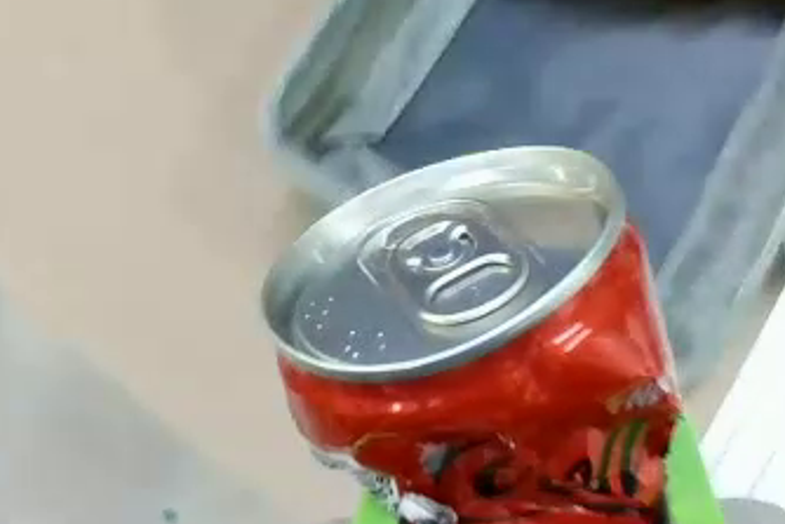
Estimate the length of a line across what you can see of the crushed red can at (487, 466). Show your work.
True span ≈ 4.3 cm
Endpoints: (378, 495), (676, 417)
Apparent span = sqrt((676 - 378)^2 + (495 - 417)^2) = 308 px
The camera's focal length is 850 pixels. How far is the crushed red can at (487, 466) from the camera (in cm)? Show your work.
Depth = focal length * true span / apparent span = 850 * 4.3 / 308 = 11.9 cm
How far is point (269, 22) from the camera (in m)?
0.475
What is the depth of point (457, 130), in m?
0.436
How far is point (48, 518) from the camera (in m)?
1.361
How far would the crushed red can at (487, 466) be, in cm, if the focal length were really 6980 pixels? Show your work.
Depth = focal length * true span / apparent span = 6980 * 4.3 / 308 = 97.4 cm
